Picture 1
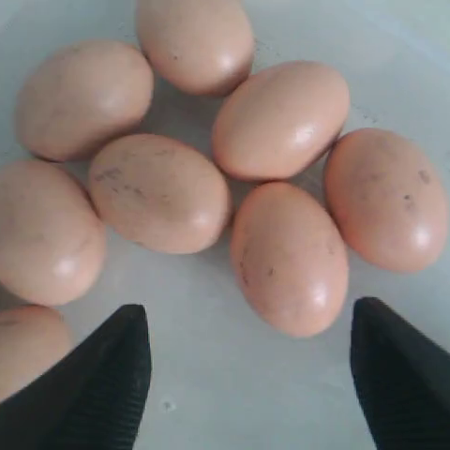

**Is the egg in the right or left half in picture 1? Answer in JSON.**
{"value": "right"}

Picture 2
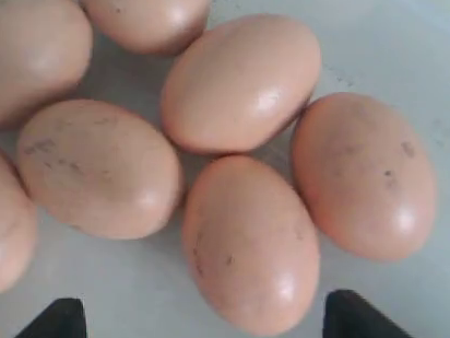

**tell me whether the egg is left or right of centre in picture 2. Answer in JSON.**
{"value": "right"}

